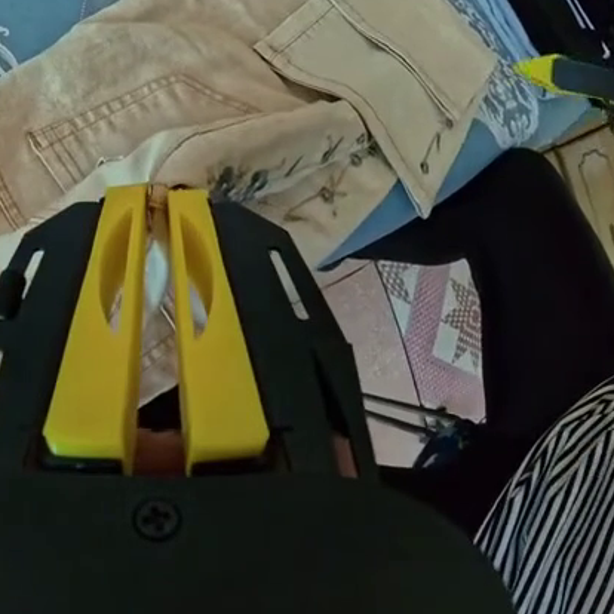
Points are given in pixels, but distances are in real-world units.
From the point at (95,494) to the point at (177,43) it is 40.4 centimetres.
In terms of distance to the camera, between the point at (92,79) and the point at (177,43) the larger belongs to the point at (177,43).
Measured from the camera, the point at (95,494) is 5.2 centimetres away.
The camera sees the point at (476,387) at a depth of 164.5 centimetres.
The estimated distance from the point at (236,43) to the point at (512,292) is 49.2 centimetres.
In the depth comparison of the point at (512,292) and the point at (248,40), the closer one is the point at (248,40).
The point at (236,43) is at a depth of 37.4 centimetres.
